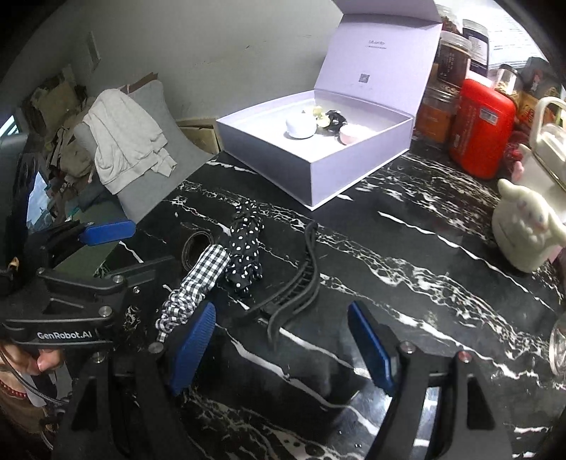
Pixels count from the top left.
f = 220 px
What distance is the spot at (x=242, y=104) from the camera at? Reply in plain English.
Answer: The z-distance from the camera to the spot at (x=242, y=104) is 68.0 cm.
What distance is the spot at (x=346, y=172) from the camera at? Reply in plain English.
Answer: The z-distance from the camera to the spot at (x=346, y=172) is 22.4 cm.
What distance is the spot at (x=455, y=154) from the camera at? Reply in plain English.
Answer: The z-distance from the camera to the spot at (x=455, y=154) is 25.1 cm.
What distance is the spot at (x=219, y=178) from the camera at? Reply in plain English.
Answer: The z-distance from the camera to the spot at (x=219, y=178) is 29.5 cm.
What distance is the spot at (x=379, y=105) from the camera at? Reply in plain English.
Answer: The z-distance from the camera to the spot at (x=379, y=105) is 28.2 cm.
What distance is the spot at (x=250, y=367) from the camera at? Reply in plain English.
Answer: The z-distance from the camera to the spot at (x=250, y=367) is 14.1 cm.
